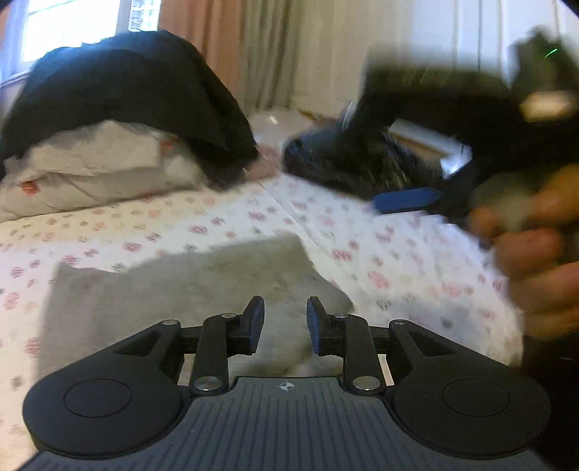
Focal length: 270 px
Range to the spot at pixel column 193, row 107? The distance from the camera to the spot at pixel column 193, row 107 is 52.4 cm.
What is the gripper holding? nothing
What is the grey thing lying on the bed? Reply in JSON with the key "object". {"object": "folded grey garment"}
Guess how far the grey pants at column 181, row 286 is from the lens. From the lens, the grey pants at column 181, row 286 are about 26.7 cm away.
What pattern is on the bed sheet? small flowers on white
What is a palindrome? A palindrome is a word or phrase that reads the same forwards and backwards.
How much distance lies between the flowered bed sheet at column 380, row 254 and the grey pants at column 181, row 286, point to point? In the real scene, the flowered bed sheet at column 380, row 254 and the grey pants at column 181, row 286 are separated by 31.2 cm, point to point.
Say which is more distant from the camera: the spot at pixel column 113, row 268 or the flowered bed sheet at column 380, row 254. Comparing how far the spot at pixel column 113, row 268 and the flowered bed sheet at column 380, row 254 are from the camera, the farther is the flowered bed sheet at column 380, row 254.
